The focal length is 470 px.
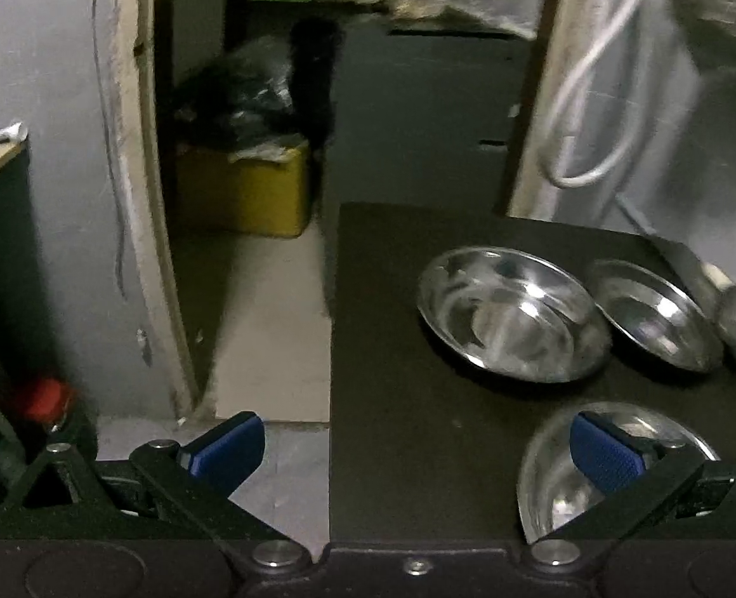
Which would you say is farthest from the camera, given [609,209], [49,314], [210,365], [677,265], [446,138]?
[210,365]

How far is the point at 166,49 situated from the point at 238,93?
0.844m

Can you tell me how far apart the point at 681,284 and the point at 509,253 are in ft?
0.825

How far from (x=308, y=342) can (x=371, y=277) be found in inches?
39.02

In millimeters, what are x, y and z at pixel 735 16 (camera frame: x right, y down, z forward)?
(336, -271, 283)

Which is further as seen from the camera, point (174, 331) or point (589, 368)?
point (174, 331)

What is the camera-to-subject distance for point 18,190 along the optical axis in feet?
2.381

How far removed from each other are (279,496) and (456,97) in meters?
1.034

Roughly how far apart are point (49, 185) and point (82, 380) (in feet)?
1.788

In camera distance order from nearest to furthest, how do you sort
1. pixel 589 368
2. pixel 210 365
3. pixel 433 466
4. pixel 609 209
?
1. pixel 433 466
2. pixel 589 368
3. pixel 609 209
4. pixel 210 365

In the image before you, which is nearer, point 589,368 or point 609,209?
point 589,368

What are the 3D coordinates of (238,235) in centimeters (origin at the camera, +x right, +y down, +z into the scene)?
(-51.0, -24.5, 179.8)

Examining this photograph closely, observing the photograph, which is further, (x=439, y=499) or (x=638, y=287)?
(x=638, y=287)

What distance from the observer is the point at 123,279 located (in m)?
0.886

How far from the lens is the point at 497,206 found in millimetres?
988

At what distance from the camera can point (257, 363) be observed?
52.17 inches

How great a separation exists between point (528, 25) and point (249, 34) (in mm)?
1175

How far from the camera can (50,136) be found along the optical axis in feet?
2.219

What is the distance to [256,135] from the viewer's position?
1573 millimetres

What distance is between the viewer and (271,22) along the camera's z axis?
162.9cm

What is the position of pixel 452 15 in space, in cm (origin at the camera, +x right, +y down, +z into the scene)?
(20.6, -75.6, 108.6)

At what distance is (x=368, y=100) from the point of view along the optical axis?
1.070m

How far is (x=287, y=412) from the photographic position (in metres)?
1.206
